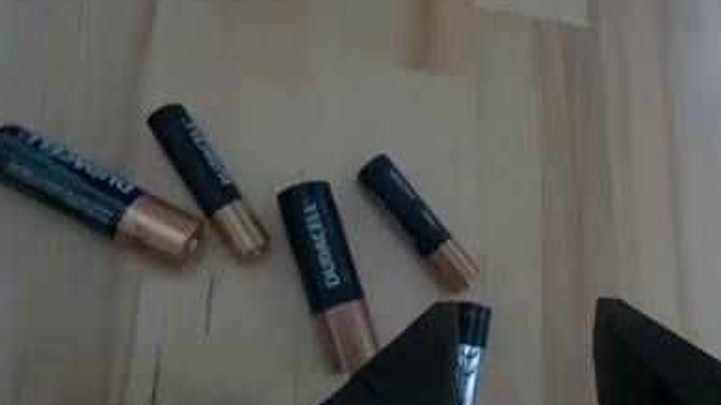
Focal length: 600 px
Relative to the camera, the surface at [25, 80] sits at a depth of 16.5 centimeters.
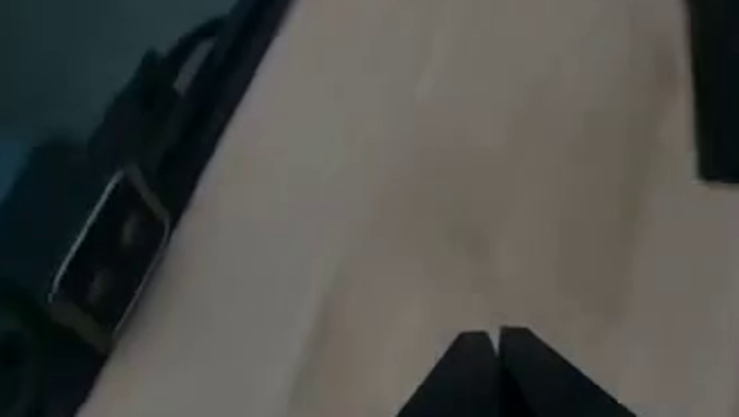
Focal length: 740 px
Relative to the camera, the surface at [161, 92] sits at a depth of 23.0 centimeters.
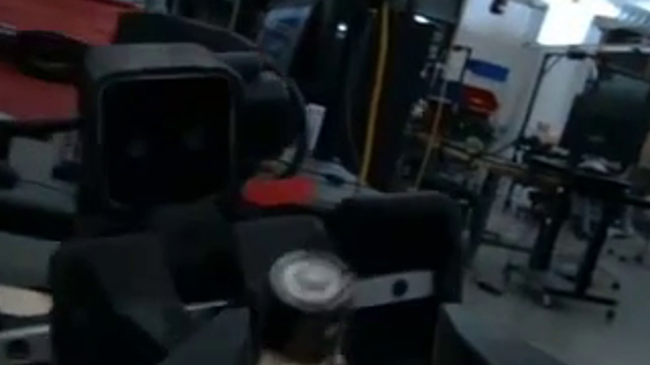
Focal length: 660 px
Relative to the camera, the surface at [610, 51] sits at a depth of 521.9 centimeters.
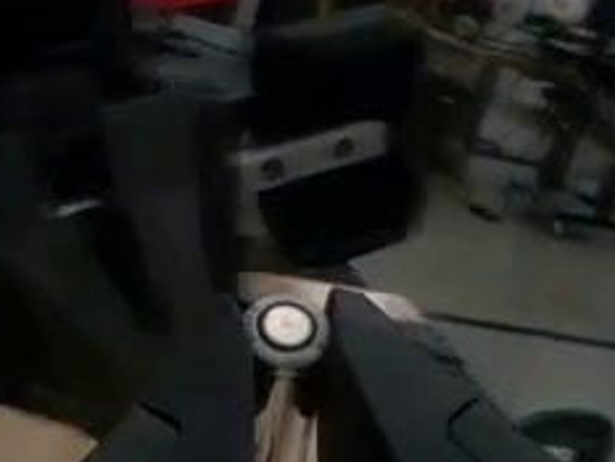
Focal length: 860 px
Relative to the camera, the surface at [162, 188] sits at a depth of 16.9 centimeters.
